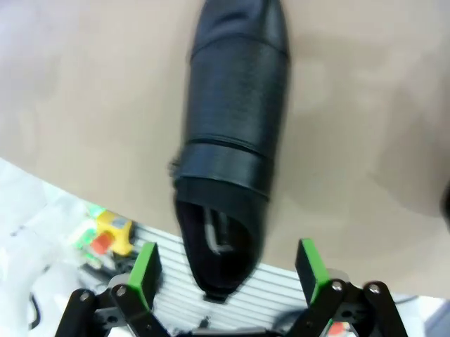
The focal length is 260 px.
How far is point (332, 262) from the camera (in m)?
0.27
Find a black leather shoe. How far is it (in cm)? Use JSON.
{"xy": [240, 59], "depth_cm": 16.0}
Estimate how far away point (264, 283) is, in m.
0.50
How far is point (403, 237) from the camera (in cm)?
23.2
